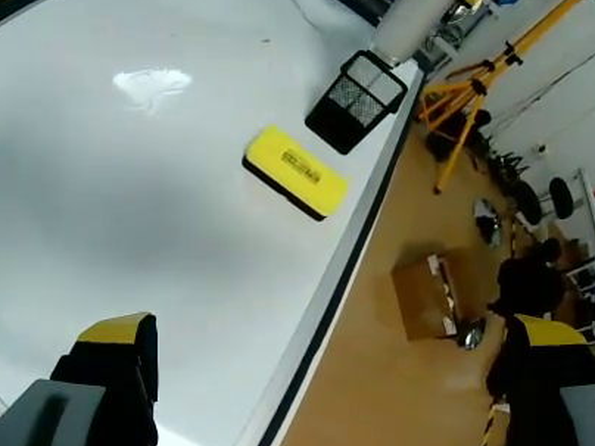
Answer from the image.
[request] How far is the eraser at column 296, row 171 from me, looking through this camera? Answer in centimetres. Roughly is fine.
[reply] about 31 centimetres
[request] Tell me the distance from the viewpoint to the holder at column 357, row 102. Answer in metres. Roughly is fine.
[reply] about 0.32 metres
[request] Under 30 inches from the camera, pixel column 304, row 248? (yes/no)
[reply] yes
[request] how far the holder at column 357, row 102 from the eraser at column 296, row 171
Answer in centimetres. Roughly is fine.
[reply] about 11 centimetres
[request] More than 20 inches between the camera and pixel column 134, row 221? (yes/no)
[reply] no
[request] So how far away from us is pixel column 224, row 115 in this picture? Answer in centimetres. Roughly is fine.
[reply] about 33 centimetres
